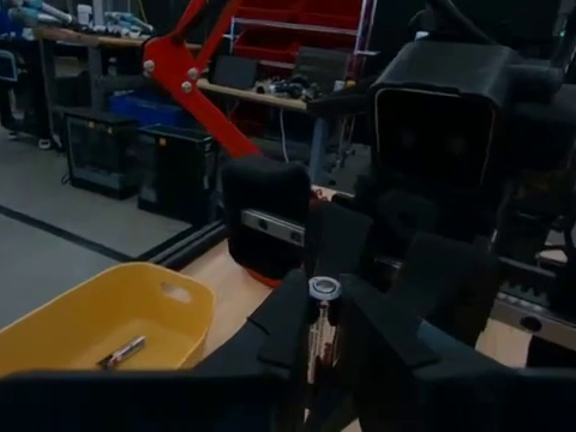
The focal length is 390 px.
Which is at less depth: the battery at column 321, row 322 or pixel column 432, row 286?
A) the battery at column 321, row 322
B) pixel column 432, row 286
A
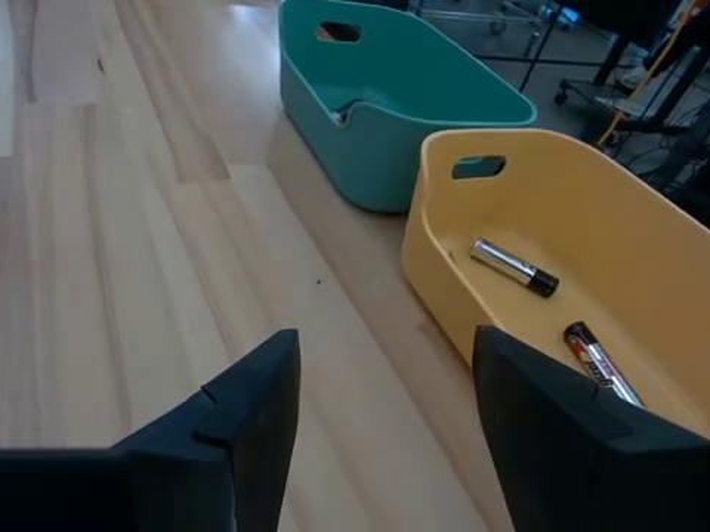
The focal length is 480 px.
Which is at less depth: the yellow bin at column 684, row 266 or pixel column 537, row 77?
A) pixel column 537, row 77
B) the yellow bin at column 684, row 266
B
